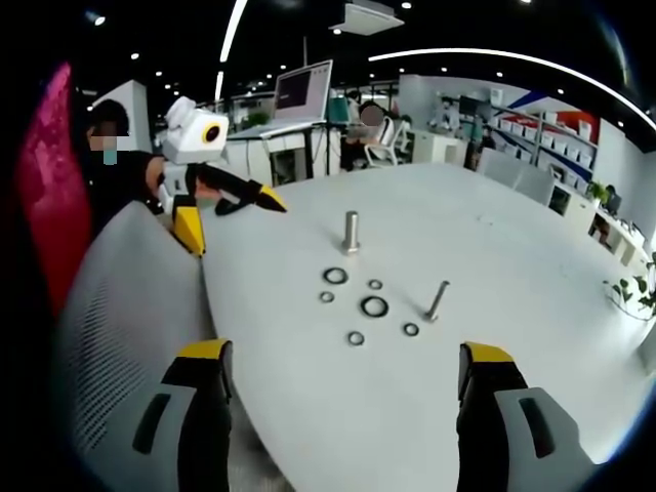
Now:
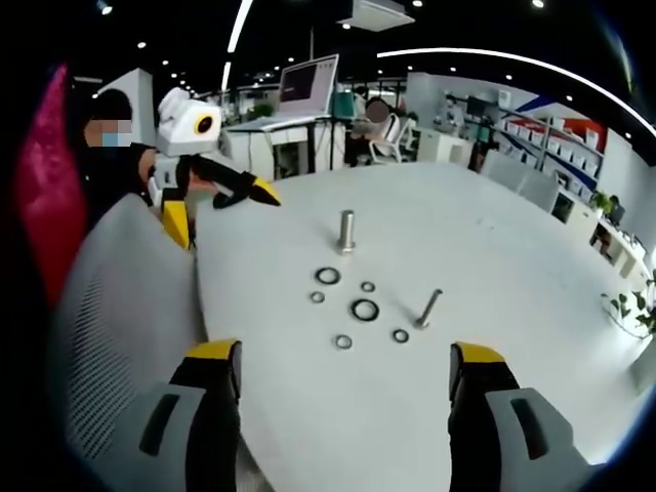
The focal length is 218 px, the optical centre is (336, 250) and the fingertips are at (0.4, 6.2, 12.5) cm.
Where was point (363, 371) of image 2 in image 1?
[376, 366]
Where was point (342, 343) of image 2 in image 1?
[354, 339]
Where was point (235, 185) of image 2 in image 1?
[241, 192]
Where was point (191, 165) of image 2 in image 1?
[197, 173]
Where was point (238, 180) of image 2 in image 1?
[244, 188]
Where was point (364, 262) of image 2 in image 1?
[370, 261]
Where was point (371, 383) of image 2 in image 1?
[384, 378]
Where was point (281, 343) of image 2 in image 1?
[292, 343]
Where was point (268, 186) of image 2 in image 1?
[273, 192]
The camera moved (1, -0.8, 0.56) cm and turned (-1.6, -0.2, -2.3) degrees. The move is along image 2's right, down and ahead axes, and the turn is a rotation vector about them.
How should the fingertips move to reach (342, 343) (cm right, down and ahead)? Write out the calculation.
In image 1: (354, 339)
Lens distortion: small
Without the rotation = (354, 339) rotated by (1.6, 0.2, 2.3) degrees = (351, 333)
Disparity in y = 333 - 343 = -10 px
Pixels from centre = 333 - 250 = 83 px
Depth = (focal length * move down - pixels from centre * move ahead) / disparity = (218 * (-0.8) - 83 * 0.56) / (-10) = (-174.4 - 46.48) / (-10) = -220.88 / (-10) = 22.1 cm
Right of the camera: about 0.6 cm
Down from the camera: about 10.0 cm
Offset = (right, down, depth) - fingertips = (0.6, 10.0, 22.1) - (0.4, 6.2, 12.5) = (0.2, 3.8, 9.6) cm
If I closed now, would that point be between the fingertips? no
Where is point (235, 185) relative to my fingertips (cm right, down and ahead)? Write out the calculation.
In image 1: (241, 192)
Lens distortion: too large to triangulate
Depth by eye: about 23.4 cm
Right of the camera: about -12.2 cm
Down from the camera: about -7.9 cm
Offset = (right, down, depth) - fingertips = (-12.2, -7.9, 23.4) - (0.4, 6.2, 12.5) = (-12.6, -14.1, 10.9) cm
If I closed now, would that point be between the fingertips? no
